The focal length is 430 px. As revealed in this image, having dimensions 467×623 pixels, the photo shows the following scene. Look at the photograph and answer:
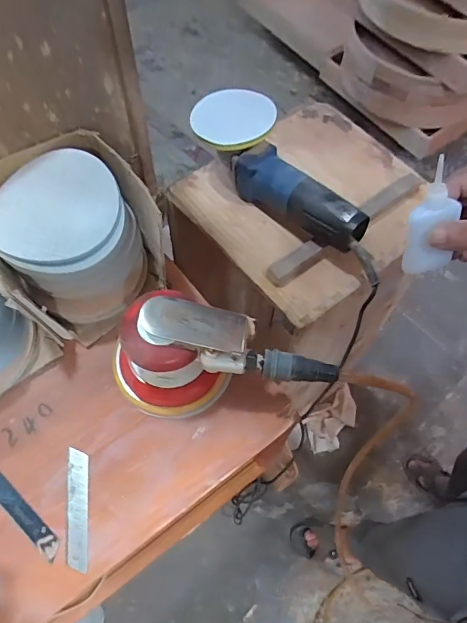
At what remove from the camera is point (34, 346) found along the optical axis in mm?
409

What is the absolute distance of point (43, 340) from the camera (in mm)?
413

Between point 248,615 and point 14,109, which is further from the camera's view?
point 248,615

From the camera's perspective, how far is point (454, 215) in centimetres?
36.5

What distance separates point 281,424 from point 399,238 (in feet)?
1.309

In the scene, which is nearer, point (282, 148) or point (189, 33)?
point (282, 148)

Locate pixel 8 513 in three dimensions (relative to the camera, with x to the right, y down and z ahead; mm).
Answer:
(-196, 177, 350)

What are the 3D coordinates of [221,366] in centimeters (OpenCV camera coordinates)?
(-1.0, 4.8, 35.0)

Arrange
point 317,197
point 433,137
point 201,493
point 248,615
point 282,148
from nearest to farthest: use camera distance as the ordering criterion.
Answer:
point 201,493
point 317,197
point 282,148
point 248,615
point 433,137

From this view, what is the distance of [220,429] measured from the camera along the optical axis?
1.277 ft

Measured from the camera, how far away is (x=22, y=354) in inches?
15.89

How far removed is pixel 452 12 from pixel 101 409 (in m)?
1.798

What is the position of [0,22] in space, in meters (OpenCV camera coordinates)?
(-0.184, -0.224, 0.375)

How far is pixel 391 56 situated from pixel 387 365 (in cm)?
114.1

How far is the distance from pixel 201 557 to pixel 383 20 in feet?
5.852

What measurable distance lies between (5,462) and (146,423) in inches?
5.13

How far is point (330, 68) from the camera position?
2.075 metres

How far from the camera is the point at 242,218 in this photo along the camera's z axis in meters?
0.678

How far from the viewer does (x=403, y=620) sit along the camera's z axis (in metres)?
1.042

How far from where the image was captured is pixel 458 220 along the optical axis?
367 mm

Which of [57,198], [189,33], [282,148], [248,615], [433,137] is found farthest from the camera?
[189,33]

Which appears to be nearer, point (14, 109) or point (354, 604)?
point (14, 109)

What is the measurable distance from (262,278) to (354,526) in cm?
89.6
